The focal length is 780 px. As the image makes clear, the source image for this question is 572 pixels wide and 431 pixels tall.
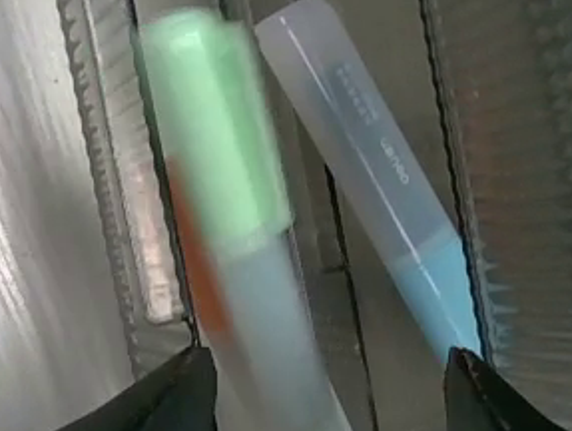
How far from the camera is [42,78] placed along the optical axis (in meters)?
0.248

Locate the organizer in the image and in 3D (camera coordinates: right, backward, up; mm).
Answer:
(521, 88), at (49, -160, 26)

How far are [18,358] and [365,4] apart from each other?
172mm

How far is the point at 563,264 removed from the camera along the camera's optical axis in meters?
0.159

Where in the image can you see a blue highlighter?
(371, 198)

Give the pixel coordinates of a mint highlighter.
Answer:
(230, 220)

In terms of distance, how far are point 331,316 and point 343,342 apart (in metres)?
0.010

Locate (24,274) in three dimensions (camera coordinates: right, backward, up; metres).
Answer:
(-0.078, -0.241, -0.018)

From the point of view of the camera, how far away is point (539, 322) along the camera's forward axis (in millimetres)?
168

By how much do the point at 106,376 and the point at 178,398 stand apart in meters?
0.133

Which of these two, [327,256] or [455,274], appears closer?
[455,274]

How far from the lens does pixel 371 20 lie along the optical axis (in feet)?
0.966

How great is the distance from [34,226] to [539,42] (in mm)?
159

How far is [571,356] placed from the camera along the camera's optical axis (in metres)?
0.162

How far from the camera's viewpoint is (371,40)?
293 millimetres

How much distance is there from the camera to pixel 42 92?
0.813ft

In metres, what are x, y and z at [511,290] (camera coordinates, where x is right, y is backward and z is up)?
(0.052, -0.174, -0.017)

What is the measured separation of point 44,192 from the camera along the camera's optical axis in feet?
0.805
